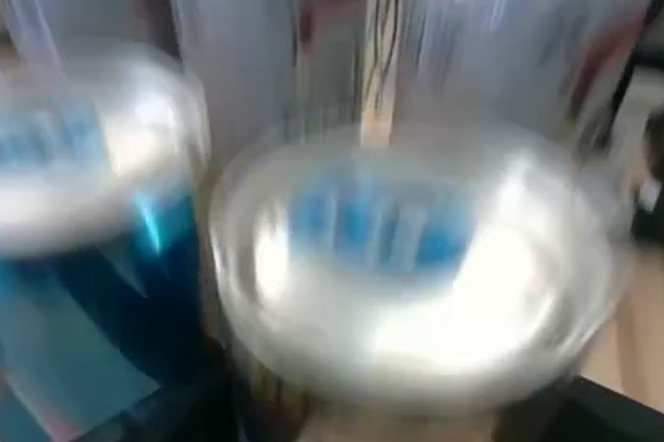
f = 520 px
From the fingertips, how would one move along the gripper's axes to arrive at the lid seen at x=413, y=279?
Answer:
right 0.4 cm / up 2.7 cm / back 1.6 cm
